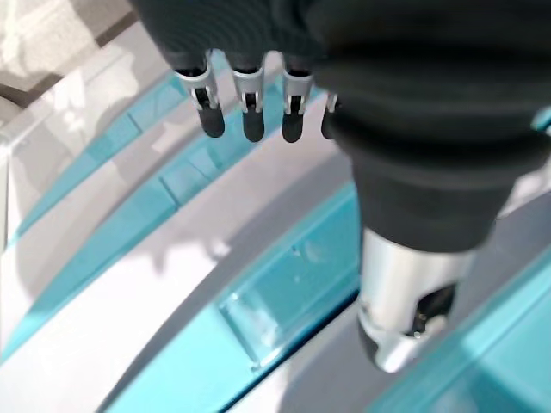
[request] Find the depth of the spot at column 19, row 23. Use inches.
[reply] 16.6 inches
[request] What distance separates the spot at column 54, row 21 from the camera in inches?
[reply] 17.5 inches
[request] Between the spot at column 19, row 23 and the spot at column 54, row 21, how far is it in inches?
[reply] 2.0 inches
